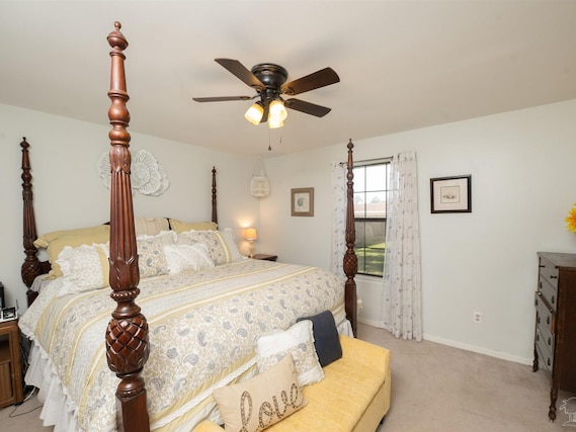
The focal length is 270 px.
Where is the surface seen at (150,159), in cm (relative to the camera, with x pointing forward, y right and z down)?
(325, -166, -69)

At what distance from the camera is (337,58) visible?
1.64m

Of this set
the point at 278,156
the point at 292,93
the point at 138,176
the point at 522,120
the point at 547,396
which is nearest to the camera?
the point at 292,93

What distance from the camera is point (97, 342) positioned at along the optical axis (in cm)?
133

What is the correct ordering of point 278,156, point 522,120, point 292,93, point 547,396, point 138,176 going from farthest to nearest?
point 278,156 → point 138,176 → point 522,120 → point 547,396 → point 292,93

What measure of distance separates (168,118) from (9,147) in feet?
4.37

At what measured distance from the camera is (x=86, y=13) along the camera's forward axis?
1.26 meters

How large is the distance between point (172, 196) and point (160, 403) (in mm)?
2701

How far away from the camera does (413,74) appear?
1.84 m

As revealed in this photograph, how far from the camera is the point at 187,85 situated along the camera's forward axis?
197 cm

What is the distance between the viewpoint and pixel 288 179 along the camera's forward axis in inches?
169

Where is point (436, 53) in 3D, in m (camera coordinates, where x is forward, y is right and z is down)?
(1.59, 0.90, -0.98)

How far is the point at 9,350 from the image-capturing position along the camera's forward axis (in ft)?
6.79

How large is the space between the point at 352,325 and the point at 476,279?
1414 millimetres

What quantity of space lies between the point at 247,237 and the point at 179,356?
2.93 metres

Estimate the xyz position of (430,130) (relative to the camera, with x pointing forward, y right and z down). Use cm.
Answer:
(297, 161, -97)

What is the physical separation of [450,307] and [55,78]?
4.07 meters

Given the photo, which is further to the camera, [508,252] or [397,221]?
[397,221]

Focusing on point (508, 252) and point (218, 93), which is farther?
point (508, 252)

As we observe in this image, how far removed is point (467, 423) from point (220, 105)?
3085 millimetres

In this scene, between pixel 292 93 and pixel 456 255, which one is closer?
pixel 292 93

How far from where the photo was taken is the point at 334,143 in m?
3.65

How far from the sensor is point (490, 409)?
6.46ft
